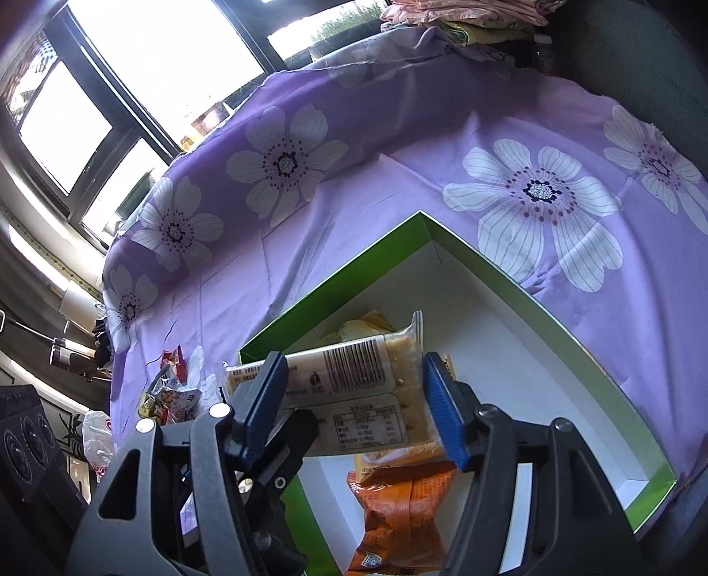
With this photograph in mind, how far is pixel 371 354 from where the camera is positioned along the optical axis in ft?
0.361

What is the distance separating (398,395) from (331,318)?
0.137 metres

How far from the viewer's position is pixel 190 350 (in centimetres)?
37.7

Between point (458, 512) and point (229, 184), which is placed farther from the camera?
point (229, 184)

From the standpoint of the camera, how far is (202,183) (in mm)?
471

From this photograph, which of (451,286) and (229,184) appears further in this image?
(229,184)

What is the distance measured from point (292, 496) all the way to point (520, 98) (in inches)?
26.09

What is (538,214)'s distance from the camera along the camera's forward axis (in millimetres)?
231

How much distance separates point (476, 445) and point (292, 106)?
552mm

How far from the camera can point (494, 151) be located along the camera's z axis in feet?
1.021

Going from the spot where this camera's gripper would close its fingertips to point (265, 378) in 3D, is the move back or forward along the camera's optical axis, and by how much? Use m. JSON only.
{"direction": "back", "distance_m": 0.037}

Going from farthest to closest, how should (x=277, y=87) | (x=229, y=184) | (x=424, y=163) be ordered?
(x=229, y=184) > (x=277, y=87) > (x=424, y=163)

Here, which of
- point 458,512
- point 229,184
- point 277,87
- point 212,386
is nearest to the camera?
point 458,512

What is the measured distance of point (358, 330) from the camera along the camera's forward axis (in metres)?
0.215

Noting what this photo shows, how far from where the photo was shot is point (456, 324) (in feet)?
0.701

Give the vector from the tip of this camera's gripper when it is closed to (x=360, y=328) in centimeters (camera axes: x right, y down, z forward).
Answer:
(0.3, -0.5, 8.7)

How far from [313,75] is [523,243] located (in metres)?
0.454

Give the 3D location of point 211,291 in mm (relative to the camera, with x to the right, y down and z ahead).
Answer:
(-256, 5, 436)

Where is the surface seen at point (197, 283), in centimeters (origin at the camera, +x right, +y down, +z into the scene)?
(-31.9, -1.0, 48.1)

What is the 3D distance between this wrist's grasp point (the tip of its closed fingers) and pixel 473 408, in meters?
0.065

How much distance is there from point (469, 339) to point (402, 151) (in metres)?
0.318

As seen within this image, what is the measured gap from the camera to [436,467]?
147 mm

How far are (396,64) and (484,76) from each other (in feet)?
0.605

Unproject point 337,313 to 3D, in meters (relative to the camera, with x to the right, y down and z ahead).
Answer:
(-0.016, 0.022, 0.237)

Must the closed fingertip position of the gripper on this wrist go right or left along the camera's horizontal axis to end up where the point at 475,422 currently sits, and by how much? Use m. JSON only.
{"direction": "right", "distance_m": 0.036}

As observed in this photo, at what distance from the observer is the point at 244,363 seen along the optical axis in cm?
21.3

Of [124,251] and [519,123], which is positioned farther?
[124,251]
